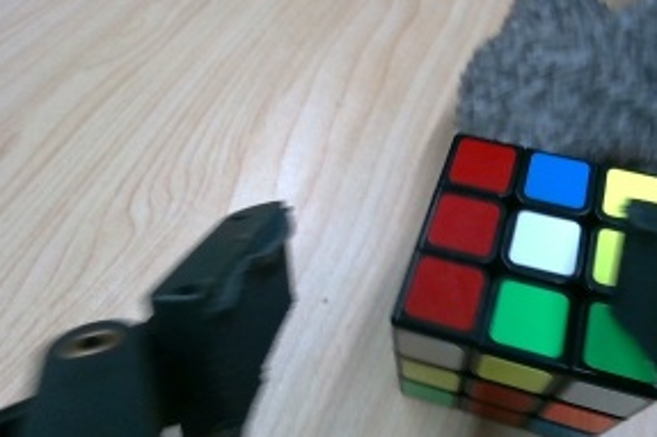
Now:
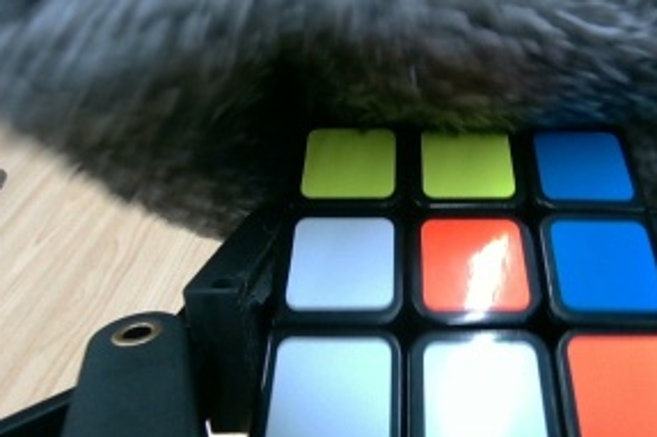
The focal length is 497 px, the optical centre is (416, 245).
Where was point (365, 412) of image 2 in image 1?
moved
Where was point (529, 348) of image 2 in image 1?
moved
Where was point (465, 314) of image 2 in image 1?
moved
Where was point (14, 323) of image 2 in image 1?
[58, 36]
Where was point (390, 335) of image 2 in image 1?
moved
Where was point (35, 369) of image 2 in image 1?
[79, 86]
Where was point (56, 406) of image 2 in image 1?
on the gripper
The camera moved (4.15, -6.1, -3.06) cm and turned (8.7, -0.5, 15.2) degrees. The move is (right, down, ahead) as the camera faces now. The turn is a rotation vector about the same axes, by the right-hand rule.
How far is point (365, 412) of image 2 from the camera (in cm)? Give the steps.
Same point in image 1: it moved, so can't triangulate
Estimated depth ~ 6.8 cm
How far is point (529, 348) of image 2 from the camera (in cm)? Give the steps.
Same point in image 1: it moved, so can't triangulate
Estimated depth ~ 7.3 cm
